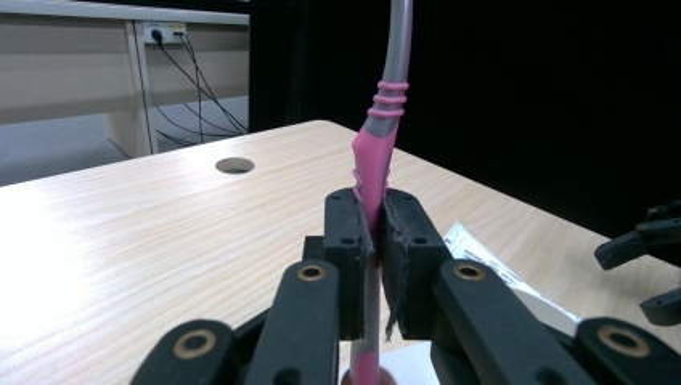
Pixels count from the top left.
1. Which is the closer of the two, the spot at (81, 56) or the spot at (140, 124)? Answer in a sentence.
The nearer one is the spot at (81, 56).
2. Which is the closer of the two, the spot at (130, 31) or the spot at (15, 276)? Answer in a sentence.
The nearer one is the spot at (15, 276).
3. Which is the closer of the two, the spot at (310, 305) or the spot at (179, 310)? Answer in a sentence.
The nearer one is the spot at (310, 305).
